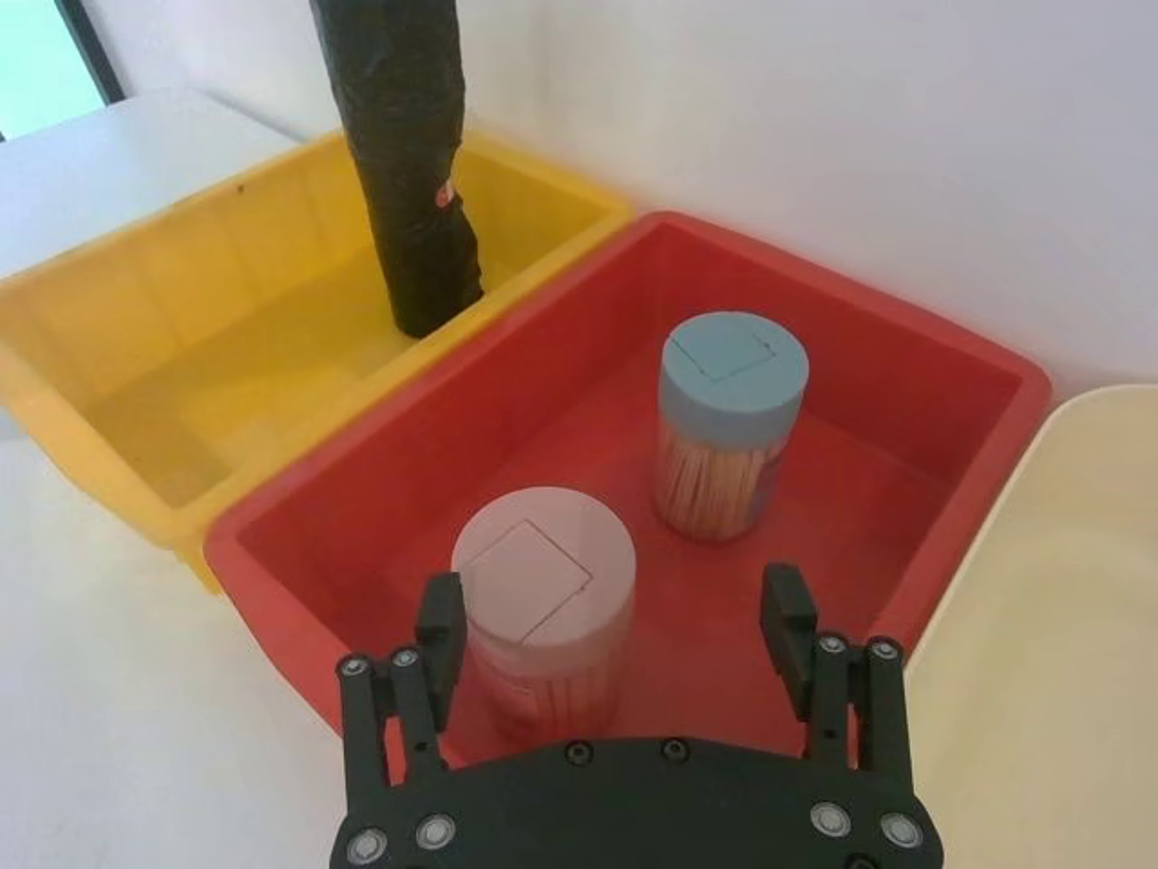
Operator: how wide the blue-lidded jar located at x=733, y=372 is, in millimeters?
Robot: around 43 millimeters
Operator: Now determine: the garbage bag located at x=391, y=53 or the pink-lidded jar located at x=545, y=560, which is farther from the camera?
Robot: the garbage bag
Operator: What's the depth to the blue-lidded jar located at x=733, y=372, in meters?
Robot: around 0.238 meters
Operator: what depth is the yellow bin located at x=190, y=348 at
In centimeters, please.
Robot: around 36.7 centimeters
